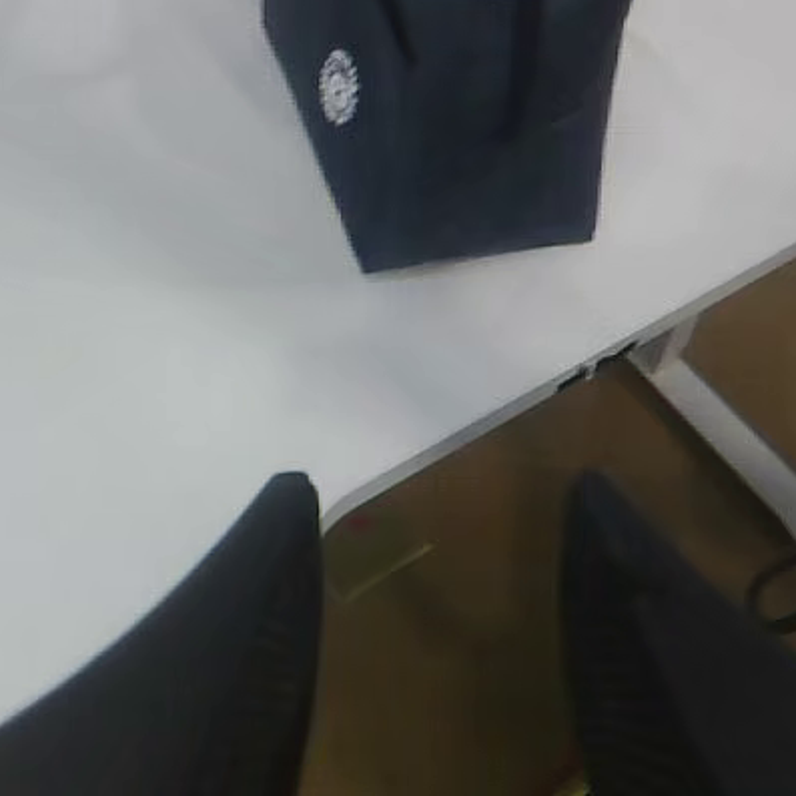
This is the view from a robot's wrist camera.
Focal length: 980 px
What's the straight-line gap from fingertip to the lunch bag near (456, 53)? 26.9cm
